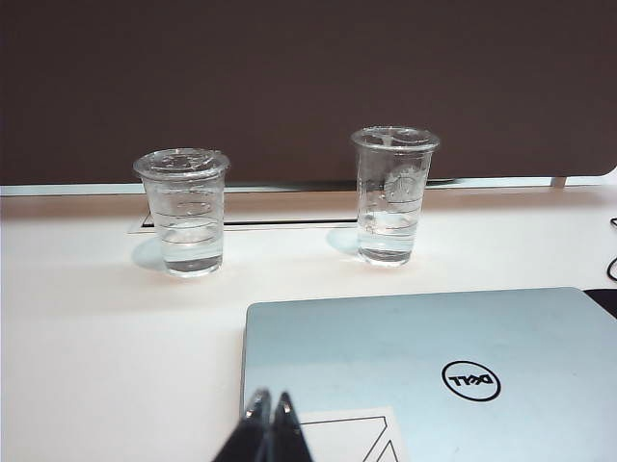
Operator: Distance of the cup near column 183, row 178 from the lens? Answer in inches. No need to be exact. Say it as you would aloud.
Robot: seventeen inches
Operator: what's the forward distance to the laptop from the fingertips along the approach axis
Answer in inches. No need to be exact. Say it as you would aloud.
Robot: seven inches
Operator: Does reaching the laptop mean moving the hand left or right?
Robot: right
